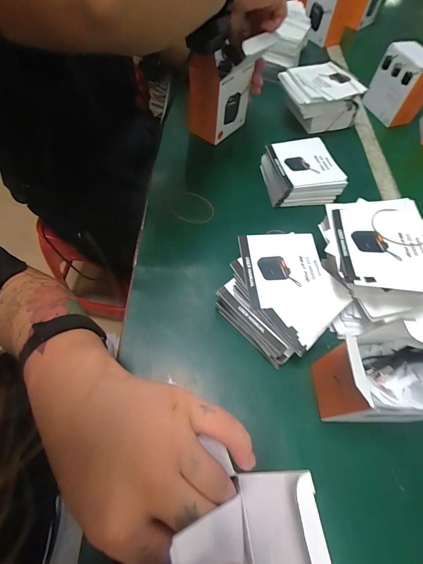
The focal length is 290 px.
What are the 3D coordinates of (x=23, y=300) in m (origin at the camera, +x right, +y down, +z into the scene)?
(-0.185, 0.018, 0.285)

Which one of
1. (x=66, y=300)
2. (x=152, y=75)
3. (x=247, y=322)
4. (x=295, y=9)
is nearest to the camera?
(x=66, y=300)

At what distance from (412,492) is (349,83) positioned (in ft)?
2.042

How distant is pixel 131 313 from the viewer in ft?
1.250

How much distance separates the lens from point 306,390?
336 millimetres

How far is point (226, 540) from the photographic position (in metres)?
0.160

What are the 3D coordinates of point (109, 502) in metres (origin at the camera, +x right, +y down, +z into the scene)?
(-0.052, 0.112, 0.147)

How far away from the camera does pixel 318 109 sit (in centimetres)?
52.8

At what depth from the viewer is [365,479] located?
12.01 inches

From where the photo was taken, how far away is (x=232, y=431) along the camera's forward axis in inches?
7.11

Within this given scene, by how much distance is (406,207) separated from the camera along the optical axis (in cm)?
36.8

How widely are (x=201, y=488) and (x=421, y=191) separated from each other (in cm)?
93.9

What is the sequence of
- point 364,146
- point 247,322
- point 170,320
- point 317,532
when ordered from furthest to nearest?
point 364,146 > point 170,320 > point 247,322 > point 317,532

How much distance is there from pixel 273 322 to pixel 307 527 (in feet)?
0.656

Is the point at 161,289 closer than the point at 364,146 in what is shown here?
Yes

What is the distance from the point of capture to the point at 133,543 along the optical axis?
0.483ft

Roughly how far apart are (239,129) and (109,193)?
1.002ft

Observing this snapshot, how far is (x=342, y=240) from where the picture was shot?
342 mm

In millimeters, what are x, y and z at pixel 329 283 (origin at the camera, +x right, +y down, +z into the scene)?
(144, 2, 354)

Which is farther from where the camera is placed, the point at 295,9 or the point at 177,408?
the point at 295,9

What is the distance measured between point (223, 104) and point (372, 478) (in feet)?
1.842

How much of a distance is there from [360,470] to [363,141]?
0.567 metres

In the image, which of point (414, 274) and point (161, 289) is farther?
point (161, 289)
